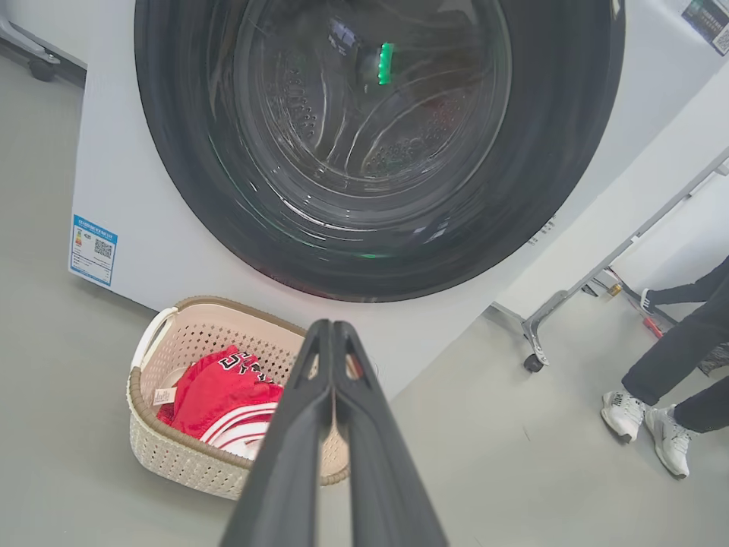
(1) I need the actual distance from the spot at (514,112) to the door at (585,129), not the on-screen one.
Solution: Straight line: 6.4 cm.
(2) Depth of the door at (585,129) from the viewer?
Solution: 33.9 cm.
(3) is the camera less than 17 cm away from the spot at (493,210)
True or false?
Solution: false
(4) The spot at (514,112) further away than the spot at (187,358)? True or false?
Solution: false
(5) Report the depth value at the spot at (261,150).
Solution: The depth is 40.5 cm.
(6) Which has the larger depth value, the spot at (216,107) or the spot at (128,456)?
Solution: That would be the spot at (128,456).
